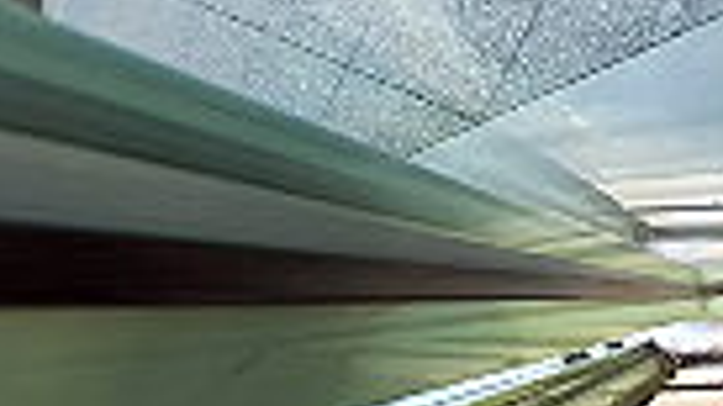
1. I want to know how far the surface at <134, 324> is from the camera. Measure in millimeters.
~153 millimeters.
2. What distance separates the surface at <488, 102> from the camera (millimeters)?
~1052 millimeters.
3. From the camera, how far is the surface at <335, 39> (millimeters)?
~1287 millimeters.
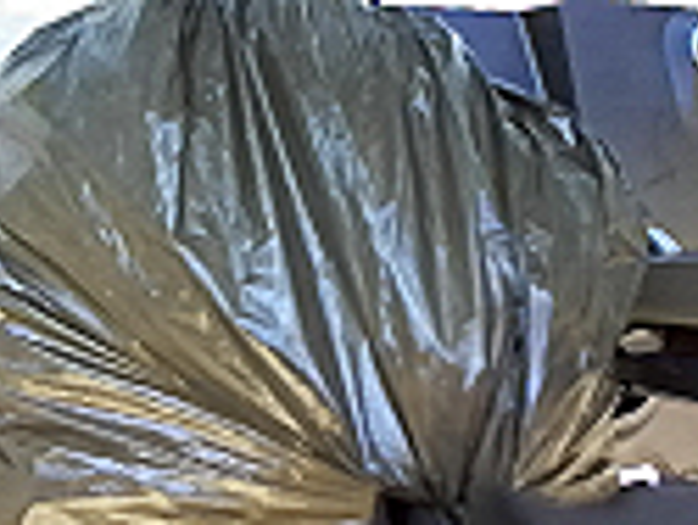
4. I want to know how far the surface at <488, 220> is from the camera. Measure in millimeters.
~134 millimeters.
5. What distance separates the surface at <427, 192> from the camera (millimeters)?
~136 millimeters.
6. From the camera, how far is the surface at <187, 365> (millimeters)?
~134 millimeters.
